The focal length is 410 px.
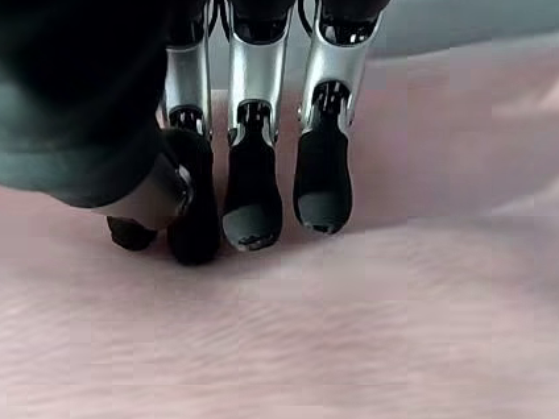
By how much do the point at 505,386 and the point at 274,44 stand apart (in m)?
0.111

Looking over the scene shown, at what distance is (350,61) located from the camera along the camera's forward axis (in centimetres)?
12.0

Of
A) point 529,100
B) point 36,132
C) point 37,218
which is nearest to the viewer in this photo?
point 36,132

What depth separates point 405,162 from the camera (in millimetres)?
139

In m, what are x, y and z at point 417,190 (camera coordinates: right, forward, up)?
(0.042, 0.139, 0.006)

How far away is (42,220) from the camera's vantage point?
10.2cm

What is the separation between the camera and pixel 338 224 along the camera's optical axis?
10.9 centimetres

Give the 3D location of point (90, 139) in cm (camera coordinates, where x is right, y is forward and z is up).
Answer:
(-2.8, 5.9, 1.1)

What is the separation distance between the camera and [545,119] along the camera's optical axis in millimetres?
155

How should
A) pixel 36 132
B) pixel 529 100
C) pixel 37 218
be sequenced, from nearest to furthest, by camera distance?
pixel 36 132 → pixel 37 218 → pixel 529 100

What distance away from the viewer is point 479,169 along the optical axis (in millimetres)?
147

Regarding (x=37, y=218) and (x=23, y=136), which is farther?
(x=37, y=218)

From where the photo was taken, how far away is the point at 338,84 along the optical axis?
121 mm

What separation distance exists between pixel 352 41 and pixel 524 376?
10.1 cm

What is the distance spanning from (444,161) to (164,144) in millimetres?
93

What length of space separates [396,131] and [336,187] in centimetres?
4.2

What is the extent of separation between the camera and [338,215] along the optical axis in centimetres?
10.9

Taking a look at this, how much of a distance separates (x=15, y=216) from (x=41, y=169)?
55 mm

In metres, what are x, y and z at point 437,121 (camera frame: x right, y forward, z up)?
(0.050, 0.145, 0.028)

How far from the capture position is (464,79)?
0.155 meters
